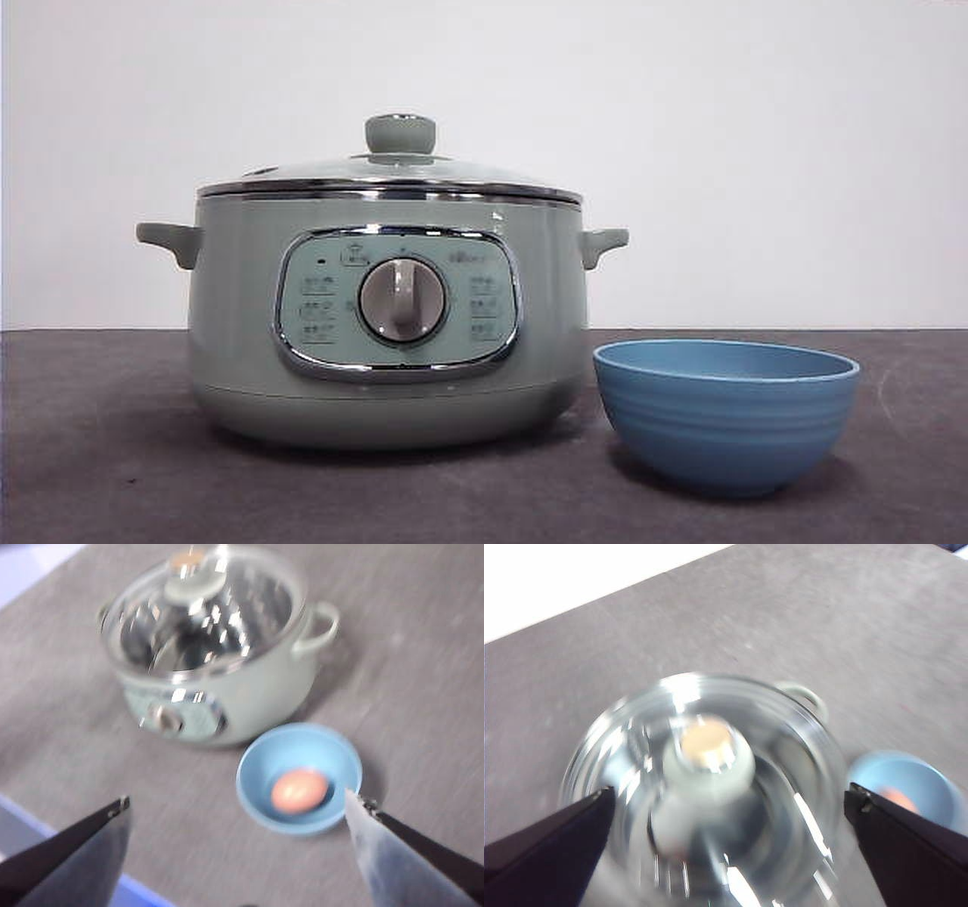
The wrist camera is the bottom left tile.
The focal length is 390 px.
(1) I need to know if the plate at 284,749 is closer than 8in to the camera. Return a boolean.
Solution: false
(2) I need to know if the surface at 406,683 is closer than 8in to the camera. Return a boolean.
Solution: false
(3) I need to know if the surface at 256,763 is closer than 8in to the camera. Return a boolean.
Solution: false
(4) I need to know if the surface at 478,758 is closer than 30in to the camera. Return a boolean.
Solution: true
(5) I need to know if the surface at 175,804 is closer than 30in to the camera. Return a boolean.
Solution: true
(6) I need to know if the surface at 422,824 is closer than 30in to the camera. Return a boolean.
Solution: true
